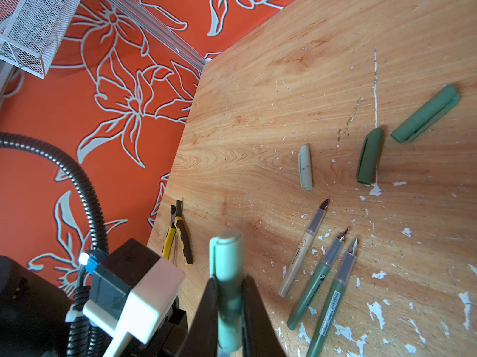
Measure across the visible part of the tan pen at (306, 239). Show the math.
Actual span: about 12.4 cm
Endpoints: (280, 295), (327, 198)
Apparent span = sqrt((327 - 280)^2 + (295 - 198)^2) = 108 px
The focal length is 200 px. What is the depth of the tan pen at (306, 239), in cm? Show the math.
Distance from the camera = focal length * actual span / apparent span = 200 * 12.4 / 108 = 23.0 cm
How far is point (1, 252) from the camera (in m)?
0.462
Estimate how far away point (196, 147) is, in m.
0.561
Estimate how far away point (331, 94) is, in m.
0.285
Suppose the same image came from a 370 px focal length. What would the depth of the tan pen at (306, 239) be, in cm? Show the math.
Distance from the camera = focal length * actual span / apparent span = 370 * 12.4 / 108 = 42.5 cm
